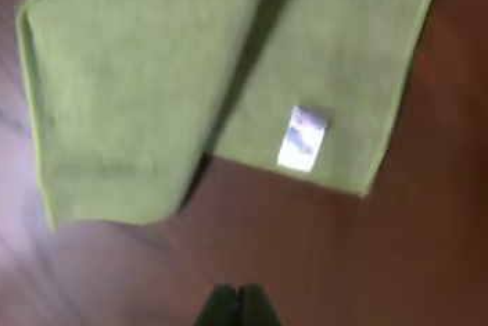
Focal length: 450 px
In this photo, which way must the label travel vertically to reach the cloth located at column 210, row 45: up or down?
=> up
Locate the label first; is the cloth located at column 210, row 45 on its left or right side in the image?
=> left
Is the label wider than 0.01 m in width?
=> Yep
